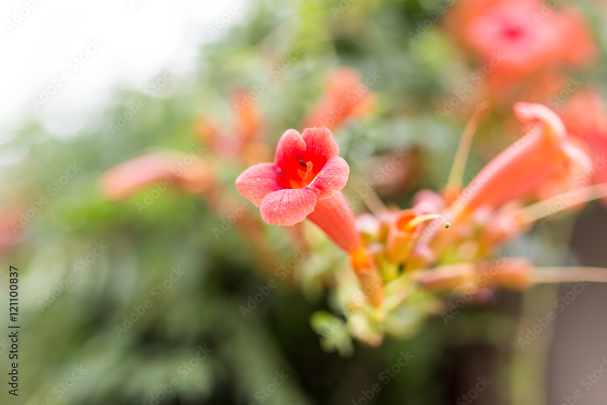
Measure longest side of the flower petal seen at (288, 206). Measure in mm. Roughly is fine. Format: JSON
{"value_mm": 15}
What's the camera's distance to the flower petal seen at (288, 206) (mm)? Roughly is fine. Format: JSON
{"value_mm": 133}
